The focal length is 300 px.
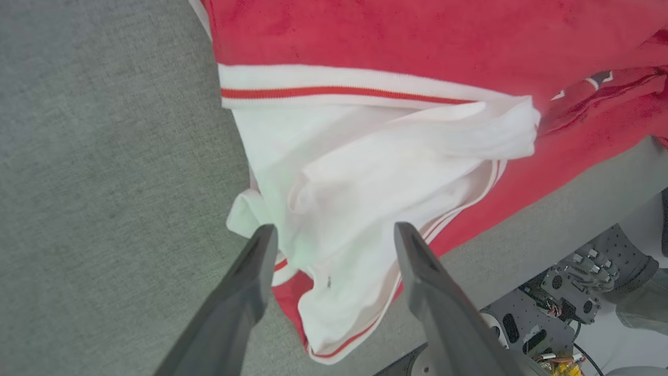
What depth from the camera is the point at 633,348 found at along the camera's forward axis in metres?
0.787

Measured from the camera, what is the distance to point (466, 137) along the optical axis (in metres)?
0.161

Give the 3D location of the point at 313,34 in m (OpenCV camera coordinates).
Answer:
(-0.010, -0.076, 0.145)

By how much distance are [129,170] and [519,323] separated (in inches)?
24.55

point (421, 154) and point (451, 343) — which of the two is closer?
point (451, 343)

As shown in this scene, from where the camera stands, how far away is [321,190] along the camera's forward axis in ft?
0.485

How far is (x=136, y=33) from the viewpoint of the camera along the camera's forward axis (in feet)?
0.460

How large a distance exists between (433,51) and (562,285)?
1.812ft

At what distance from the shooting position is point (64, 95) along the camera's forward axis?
137mm

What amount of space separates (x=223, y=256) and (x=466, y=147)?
150 millimetres

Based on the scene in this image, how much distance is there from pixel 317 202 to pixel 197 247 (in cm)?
7.4

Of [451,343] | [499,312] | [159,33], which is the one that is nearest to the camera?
[451,343]

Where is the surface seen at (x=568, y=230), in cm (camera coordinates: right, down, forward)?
(19.9, 3.7, 24.4)

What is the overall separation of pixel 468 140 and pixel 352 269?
9.6 cm

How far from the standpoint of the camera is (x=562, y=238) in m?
0.243

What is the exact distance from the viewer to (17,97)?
0.433 feet

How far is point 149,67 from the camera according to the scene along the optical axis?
0.480 ft

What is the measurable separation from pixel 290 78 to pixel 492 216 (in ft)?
0.581

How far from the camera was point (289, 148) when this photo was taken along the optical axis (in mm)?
151

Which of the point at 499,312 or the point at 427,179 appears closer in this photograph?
the point at 427,179

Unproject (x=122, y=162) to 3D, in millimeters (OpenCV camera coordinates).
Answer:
(-108, -13, 152)

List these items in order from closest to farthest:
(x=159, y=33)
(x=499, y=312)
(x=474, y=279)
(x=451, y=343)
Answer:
(x=451, y=343) < (x=159, y=33) < (x=474, y=279) < (x=499, y=312)
